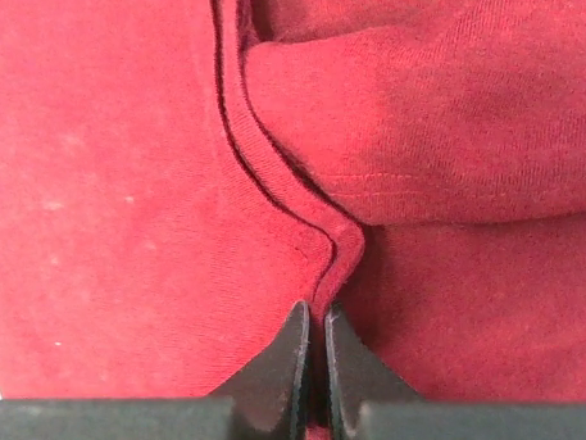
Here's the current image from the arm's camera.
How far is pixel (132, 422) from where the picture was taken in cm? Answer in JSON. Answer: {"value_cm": 3}
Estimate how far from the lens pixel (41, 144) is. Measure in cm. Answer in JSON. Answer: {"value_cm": 20}
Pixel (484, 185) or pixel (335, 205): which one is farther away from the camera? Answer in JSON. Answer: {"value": "pixel (335, 205)"}
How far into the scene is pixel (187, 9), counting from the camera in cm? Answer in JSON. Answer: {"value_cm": 16}
